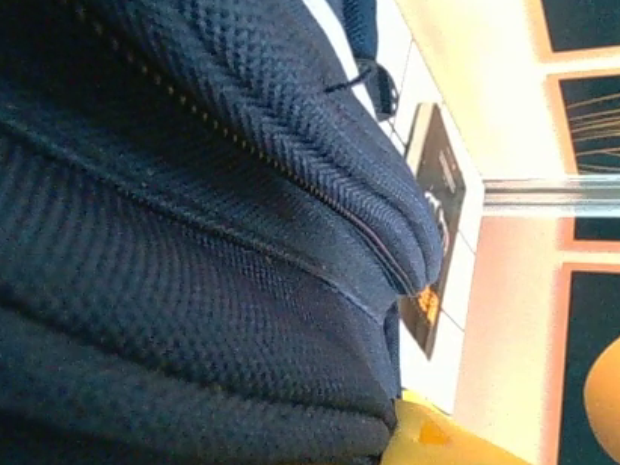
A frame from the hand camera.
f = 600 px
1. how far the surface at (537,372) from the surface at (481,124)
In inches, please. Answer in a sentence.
The surface at (537,372) and the surface at (481,124) are 12.4 inches apart.
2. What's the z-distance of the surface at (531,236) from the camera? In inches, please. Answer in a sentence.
The estimated depth of the surface at (531,236) from the camera is 31.7 inches.
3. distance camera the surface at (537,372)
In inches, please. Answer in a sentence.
The camera's distance to the surface at (537,372) comes out to 28.9 inches.
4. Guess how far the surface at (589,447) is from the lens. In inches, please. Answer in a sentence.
The surface at (589,447) is at a depth of 26.6 inches.
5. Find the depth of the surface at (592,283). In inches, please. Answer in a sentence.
In this image, the depth of the surface at (592,283) is roughly 29.3 inches.
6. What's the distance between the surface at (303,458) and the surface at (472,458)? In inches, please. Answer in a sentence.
The distance of the surface at (303,458) from the surface at (472,458) is about 0.8 inches.
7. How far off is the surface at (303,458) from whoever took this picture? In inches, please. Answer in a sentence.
The photo places the surface at (303,458) at a depth of 2.8 inches.
